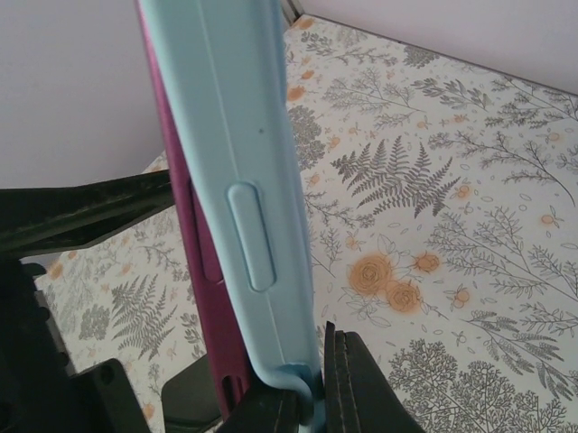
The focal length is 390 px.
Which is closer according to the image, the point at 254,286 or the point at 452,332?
the point at 254,286

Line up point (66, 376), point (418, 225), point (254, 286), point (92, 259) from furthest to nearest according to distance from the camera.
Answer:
1. point (92, 259)
2. point (418, 225)
3. point (66, 376)
4. point (254, 286)

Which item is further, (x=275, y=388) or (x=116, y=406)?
(x=116, y=406)

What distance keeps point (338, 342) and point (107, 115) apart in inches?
27.87

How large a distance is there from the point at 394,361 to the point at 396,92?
32.8 cm

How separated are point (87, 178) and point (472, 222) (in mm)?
657

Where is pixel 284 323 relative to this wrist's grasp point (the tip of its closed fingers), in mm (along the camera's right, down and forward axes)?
(-8, -18, -33)

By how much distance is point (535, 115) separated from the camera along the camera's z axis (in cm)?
37.1

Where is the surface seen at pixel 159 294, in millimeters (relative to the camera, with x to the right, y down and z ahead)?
(-171, 104, 522)

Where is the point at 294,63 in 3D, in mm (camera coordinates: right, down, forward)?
(11, -251, 637)

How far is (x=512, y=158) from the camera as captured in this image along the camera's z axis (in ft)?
1.19

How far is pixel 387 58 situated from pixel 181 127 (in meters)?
0.55

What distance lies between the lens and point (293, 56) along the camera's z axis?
25.56 inches

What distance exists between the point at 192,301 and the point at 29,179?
409 mm

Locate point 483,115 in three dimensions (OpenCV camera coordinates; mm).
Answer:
(209, -109, 403)

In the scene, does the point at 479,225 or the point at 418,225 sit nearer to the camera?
the point at 479,225

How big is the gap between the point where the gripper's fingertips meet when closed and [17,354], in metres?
0.11

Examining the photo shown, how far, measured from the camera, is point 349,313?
370 millimetres

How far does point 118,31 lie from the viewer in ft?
2.05

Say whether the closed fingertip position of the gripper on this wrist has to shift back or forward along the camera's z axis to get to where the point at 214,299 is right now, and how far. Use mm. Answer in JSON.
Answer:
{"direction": "back", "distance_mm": 28}

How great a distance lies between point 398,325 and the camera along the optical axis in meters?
0.34

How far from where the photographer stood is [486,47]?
1.373 ft

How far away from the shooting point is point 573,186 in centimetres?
32.0

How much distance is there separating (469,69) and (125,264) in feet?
1.76

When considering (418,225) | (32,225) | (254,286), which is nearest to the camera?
(254,286)

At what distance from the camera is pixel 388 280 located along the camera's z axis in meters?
0.37

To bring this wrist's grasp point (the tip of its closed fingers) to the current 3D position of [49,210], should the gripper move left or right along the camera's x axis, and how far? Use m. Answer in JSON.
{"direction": "left", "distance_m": 0.075}
